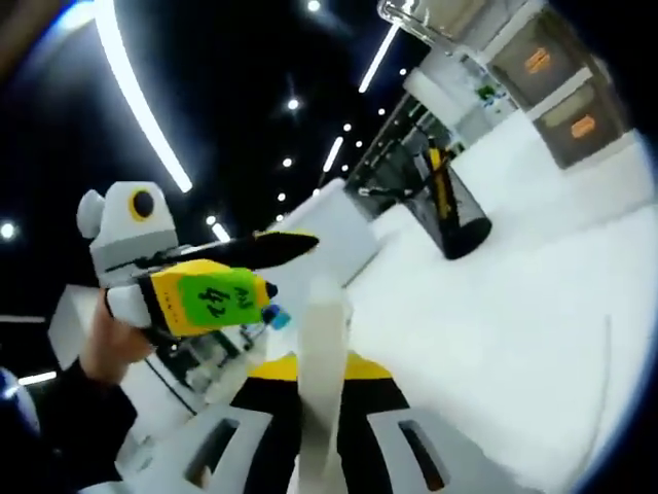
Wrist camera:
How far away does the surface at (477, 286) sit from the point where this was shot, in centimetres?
Approximately 15.6 cm.
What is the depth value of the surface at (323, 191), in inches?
The camera is 23.7 in from the surface at (323, 191).
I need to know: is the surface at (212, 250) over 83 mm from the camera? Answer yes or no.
Yes.
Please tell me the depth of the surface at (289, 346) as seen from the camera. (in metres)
The surface at (289, 346) sits about 0.518 m away.
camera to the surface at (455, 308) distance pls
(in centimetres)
Approximately 16.2 cm.
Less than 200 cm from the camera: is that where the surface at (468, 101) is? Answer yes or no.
No.
